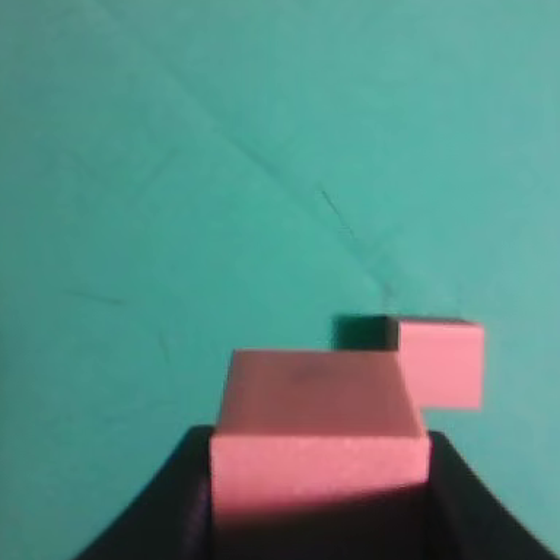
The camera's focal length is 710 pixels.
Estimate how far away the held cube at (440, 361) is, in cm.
24.8
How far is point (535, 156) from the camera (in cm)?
28.1
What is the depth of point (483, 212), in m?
0.280
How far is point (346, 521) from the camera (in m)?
0.101
